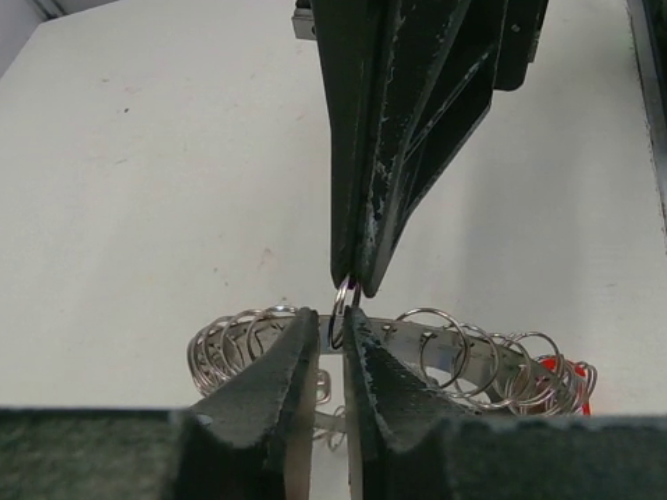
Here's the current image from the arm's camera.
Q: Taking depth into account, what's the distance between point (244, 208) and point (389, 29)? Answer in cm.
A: The distance is about 29.0 cm.
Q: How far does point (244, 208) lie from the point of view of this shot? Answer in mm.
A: 402 mm.
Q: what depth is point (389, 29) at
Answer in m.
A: Depth: 0.123 m.
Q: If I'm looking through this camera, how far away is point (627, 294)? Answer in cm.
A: Depth: 27.2 cm.
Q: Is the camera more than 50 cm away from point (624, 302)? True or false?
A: false
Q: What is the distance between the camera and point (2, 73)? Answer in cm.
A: It's roughly 71.3 cm from the lens.
